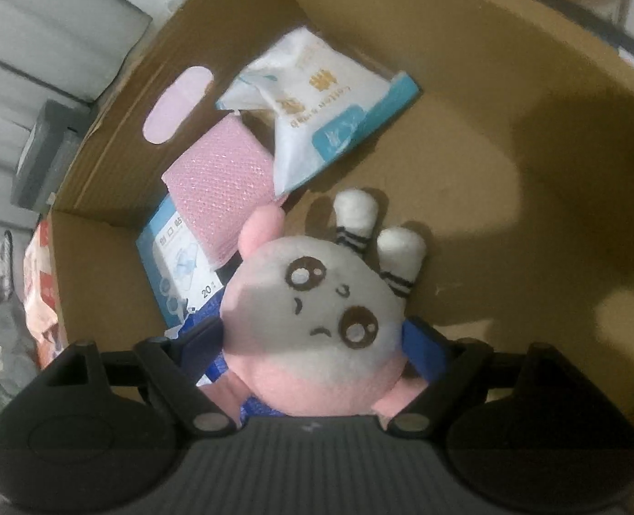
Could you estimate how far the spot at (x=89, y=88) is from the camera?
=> It's about 1565mm away.
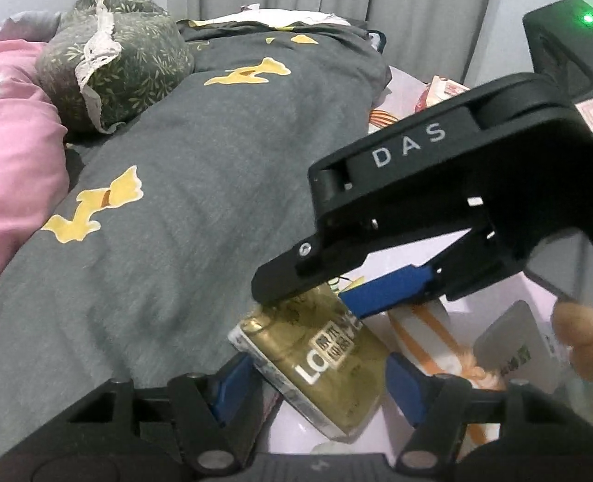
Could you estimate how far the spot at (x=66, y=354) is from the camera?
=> It's about 121mm away.
